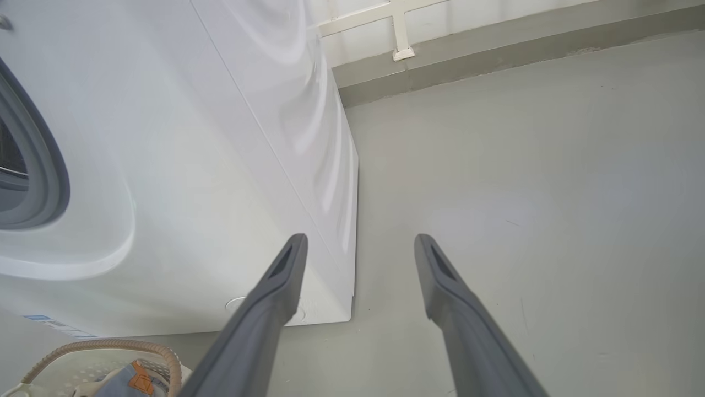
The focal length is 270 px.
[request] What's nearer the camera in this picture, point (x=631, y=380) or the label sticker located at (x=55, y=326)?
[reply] Point (x=631, y=380)
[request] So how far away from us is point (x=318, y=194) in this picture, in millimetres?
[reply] 321 millimetres
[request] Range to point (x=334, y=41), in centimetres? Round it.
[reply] 90 centimetres
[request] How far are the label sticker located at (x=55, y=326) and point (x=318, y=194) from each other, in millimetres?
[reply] 539 millimetres
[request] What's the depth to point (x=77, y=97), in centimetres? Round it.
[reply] 17 centimetres
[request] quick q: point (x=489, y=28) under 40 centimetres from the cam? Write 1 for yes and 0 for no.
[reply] 0
